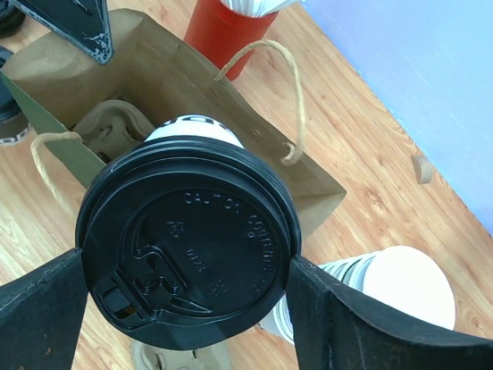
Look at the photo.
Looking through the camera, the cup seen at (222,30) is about 49.7 cm away.
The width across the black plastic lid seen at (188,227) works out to 7.9 cm.
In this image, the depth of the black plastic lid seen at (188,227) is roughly 13.3 cm.
